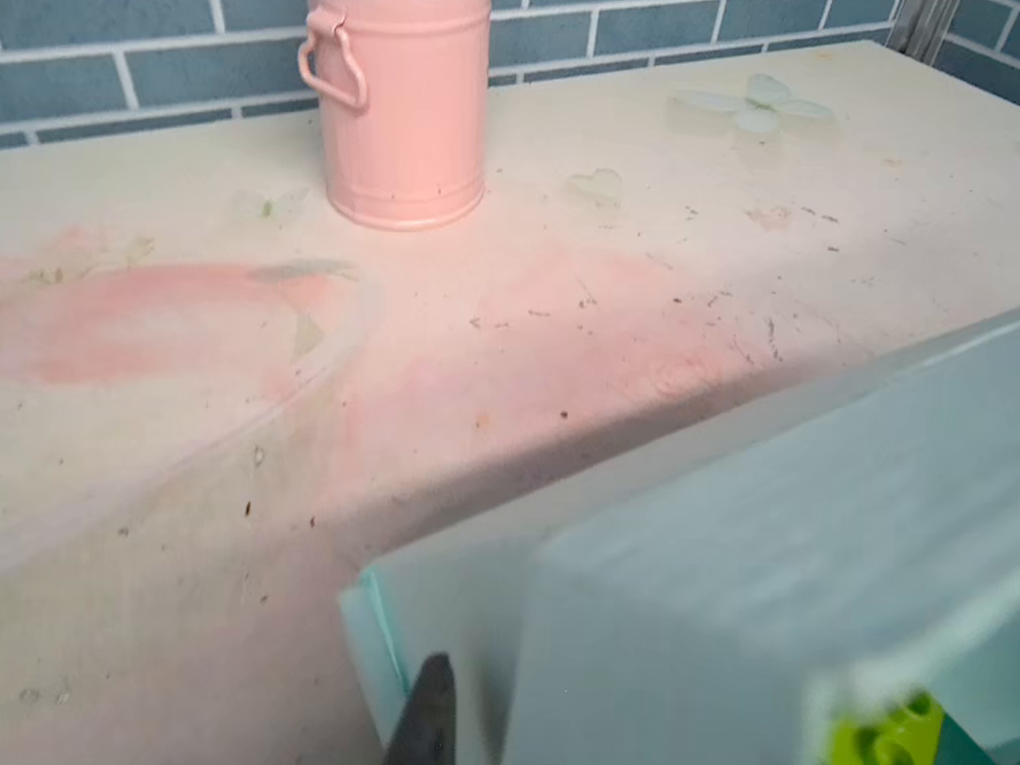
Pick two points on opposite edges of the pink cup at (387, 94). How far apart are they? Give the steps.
True size ≈ 8.6 cm
Opposite edges: (317, 92), (485, 99)
Apparent size = sqrt((485 - 317)^2 + (99 - 92)^2) = 168 px
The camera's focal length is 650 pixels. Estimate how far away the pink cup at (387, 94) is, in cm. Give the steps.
Depth = focal length * true size / apparent size = 650 * 8.6 / 168 = 33.3 cm
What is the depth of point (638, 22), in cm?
56.1
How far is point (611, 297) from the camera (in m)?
0.33
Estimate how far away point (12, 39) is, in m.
0.40
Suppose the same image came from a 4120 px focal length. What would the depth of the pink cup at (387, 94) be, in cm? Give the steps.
Depth = focal length * true size / apparent size = 4120 * 8.6 / 168 = 210.9 cm
